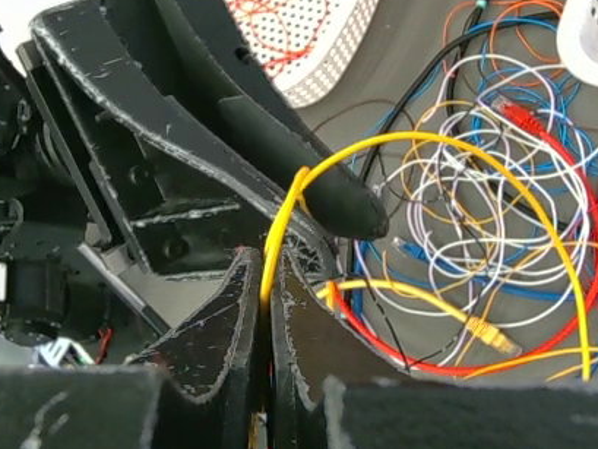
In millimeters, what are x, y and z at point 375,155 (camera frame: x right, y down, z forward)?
(71, -65, 536)

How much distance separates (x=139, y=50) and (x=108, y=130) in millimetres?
29

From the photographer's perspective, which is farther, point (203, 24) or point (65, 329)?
point (65, 329)

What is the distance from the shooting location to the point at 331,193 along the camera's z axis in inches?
6.85

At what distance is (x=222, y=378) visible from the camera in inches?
2.72

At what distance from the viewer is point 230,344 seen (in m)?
0.086

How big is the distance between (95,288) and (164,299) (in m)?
0.074

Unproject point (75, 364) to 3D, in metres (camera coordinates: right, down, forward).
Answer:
(-0.250, 0.156, 0.642)

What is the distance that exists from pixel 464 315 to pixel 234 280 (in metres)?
0.373

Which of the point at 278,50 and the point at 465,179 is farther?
the point at 278,50

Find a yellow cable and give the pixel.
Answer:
(398, 136)

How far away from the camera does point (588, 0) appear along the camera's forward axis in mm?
378

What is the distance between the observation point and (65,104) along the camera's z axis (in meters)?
0.199

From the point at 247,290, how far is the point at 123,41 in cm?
11.5

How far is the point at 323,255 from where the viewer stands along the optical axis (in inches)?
6.52

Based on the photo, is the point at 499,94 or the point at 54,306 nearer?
the point at 499,94

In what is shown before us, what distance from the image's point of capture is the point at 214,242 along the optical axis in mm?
196

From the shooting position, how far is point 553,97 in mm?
463
